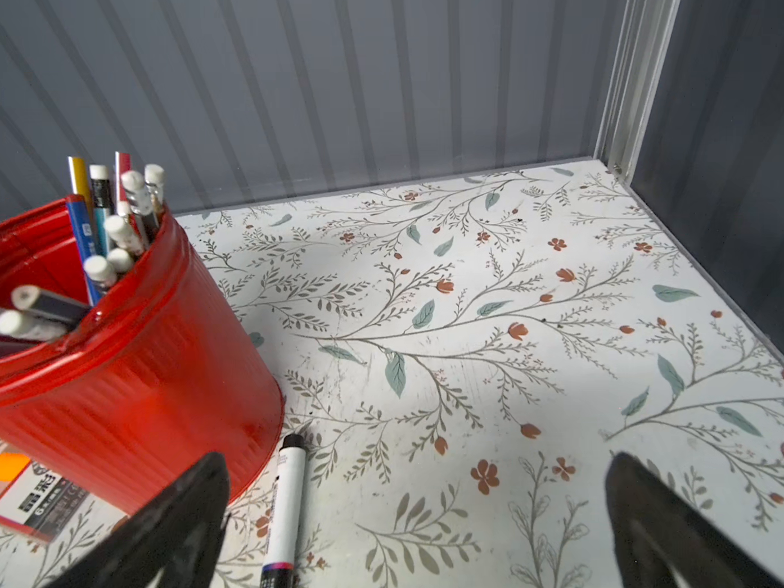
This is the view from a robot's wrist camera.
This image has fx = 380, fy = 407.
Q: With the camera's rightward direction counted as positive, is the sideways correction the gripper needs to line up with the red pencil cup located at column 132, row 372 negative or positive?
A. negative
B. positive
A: A
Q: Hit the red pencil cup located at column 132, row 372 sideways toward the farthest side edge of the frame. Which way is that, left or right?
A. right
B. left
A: A
